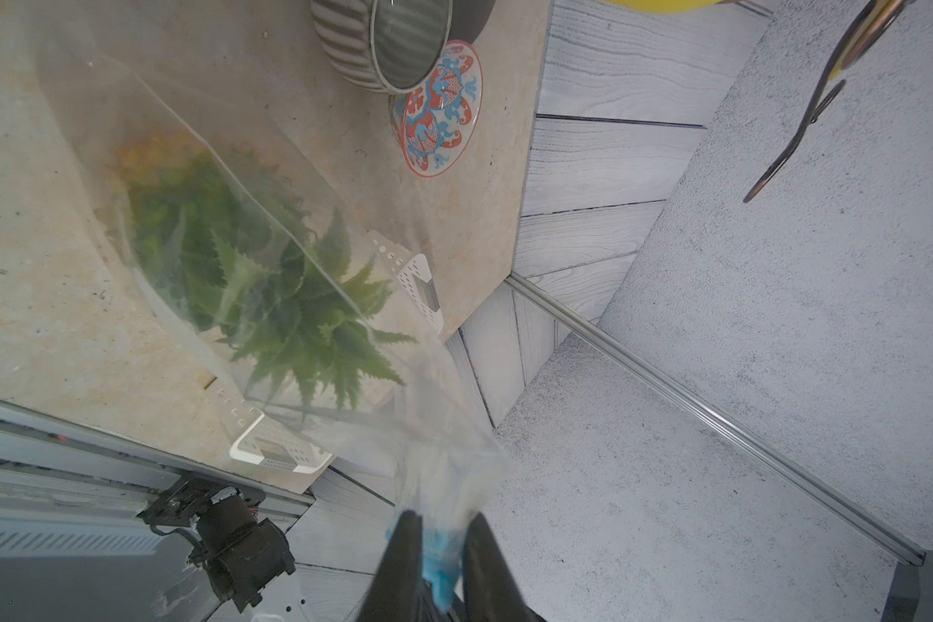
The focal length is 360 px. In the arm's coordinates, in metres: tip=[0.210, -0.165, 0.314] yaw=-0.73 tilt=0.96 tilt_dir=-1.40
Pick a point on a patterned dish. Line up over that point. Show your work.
Patterned dish: at (439, 111)
Where the gripper would land: (33, 97)
Offset right in the picture ≈ 0.284 m
Offset up in the picture ≈ -0.109 m
Picture right, in the arm's axes = (cos(yaw), sin(yaw)) = (cos(-0.73), sin(-0.73)) = (0.745, -0.667)
Picture up, in the arm's axes = (-sin(yaw), cos(yaw)) = (0.667, 0.745)
Move = offset right · picture right + offset up · picture up = 0.284 · (0.745, -0.667) + (-0.109) · (0.667, 0.745) = (0.139, -0.271) m
Target = tip + move = (0.210, -0.165) + (0.139, -0.271) = (0.349, -0.436) m
Length of the move = √(0.139² + (-0.271)²) = 0.305 m
Lined up before the move (within 0.02 m)? 0.305 ≥ 0.02, so no
